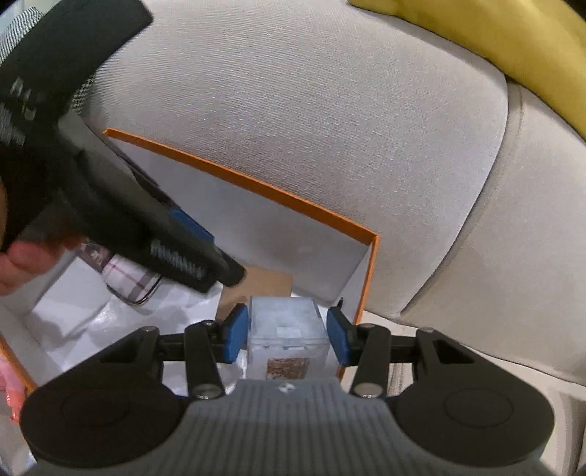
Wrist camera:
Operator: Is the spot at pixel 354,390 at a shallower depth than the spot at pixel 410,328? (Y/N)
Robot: Y
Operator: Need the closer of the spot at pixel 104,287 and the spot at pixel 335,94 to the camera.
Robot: the spot at pixel 335,94
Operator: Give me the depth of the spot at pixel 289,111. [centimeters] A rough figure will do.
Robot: 20 centimetres
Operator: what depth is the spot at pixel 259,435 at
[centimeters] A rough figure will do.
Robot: 4 centimetres
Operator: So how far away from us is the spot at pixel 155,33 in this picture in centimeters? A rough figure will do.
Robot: 20 centimetres
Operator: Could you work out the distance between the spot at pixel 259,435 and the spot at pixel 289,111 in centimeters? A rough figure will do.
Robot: 21 centimetres
